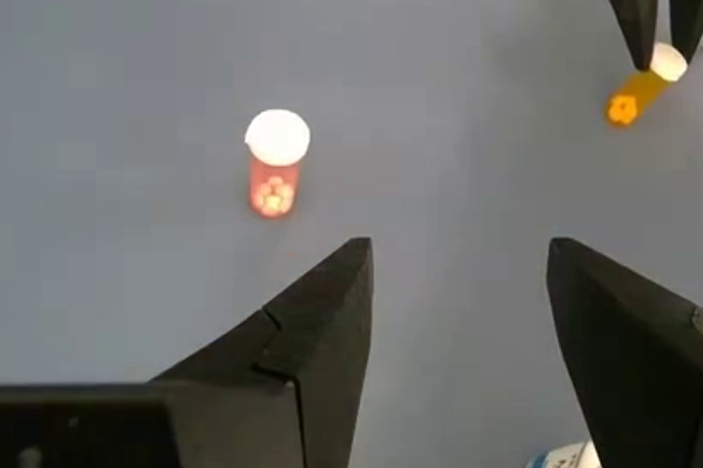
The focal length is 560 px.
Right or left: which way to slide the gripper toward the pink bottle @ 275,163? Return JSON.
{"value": "left"}

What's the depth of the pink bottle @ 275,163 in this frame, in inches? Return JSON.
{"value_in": 9.7}

